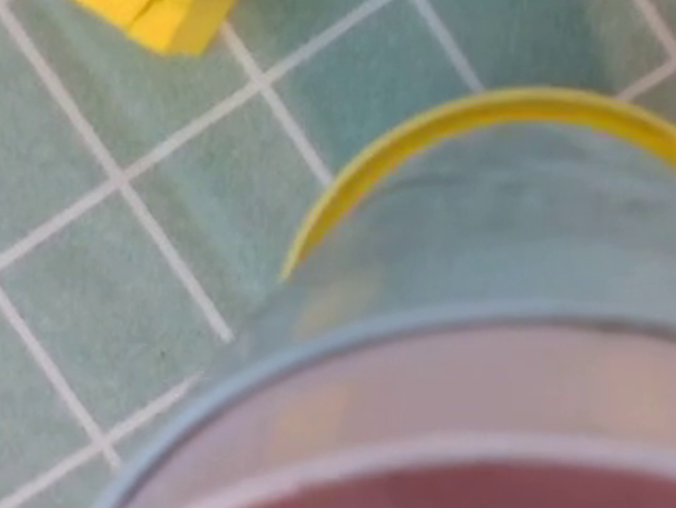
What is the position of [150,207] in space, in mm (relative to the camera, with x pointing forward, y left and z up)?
(297, 43, 11)

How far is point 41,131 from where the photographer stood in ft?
0.977

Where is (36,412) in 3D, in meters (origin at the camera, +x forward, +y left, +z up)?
(0.310, 0.072, -0.038)

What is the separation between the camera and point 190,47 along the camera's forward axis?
0.908 feet

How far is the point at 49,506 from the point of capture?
1.031 ft

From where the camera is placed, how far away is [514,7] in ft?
0.913

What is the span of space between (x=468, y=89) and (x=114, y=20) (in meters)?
0.078

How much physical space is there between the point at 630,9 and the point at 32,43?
0.135 metres

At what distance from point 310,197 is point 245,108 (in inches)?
0.99

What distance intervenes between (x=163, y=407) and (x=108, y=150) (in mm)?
62

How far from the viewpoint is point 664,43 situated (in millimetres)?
275

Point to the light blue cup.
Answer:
[578,270]

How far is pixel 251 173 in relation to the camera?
293 mm

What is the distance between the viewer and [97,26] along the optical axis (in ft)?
0.956

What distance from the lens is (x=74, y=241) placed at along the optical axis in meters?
0.301
